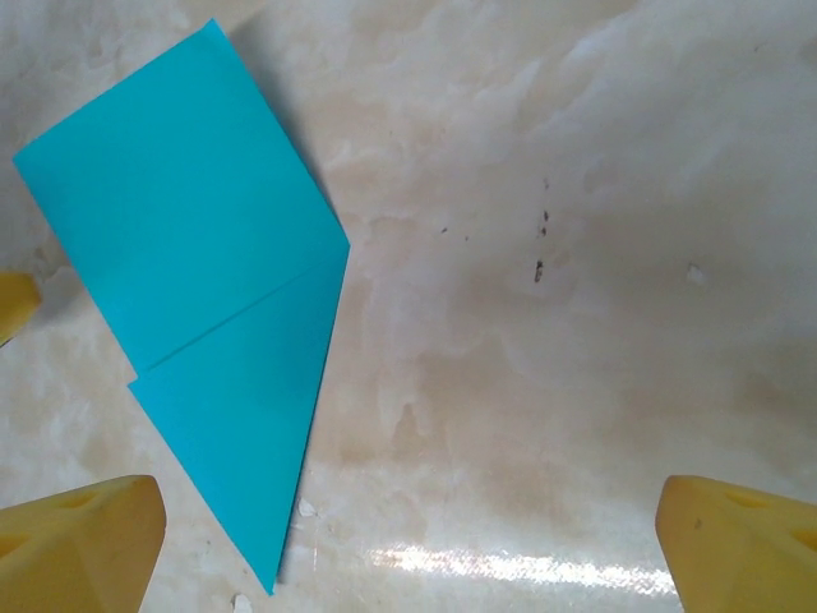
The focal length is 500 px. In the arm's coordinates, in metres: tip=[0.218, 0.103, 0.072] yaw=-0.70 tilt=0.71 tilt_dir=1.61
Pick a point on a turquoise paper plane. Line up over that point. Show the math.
Turquoise paper plane: at (206, 243)
Spot straight below the gripper: (519, 440)
Offset right in the picture ≈ -0.109 m
Offset up in the picture ≈ 0.066 m
Picture right, in the arm's axes = (cos(yaw), sin(yaw)) = (cos(-0.70), sin(-0.70)) = (0.765, -0.644)
Picture up, in the arm's axes = (-sin(yaw), cos(yaw)) = (0.644, 0.765)
Move = offset right × picture right + offset up × picture up = -0.109 × (0.765, -0.644) + 0.066 × (0.644, 0.765) = (-0.041, 0.121) m
New position = tip + move = (0.218, 0.103) + (-0.041, 0.121) = (0.177, 0.224) m
Length of the move = √((-0.041)² + 0.121²) = 0.128 m
Lined up already (within 0.02 m)? 0.128 ≥ 0.02, so no
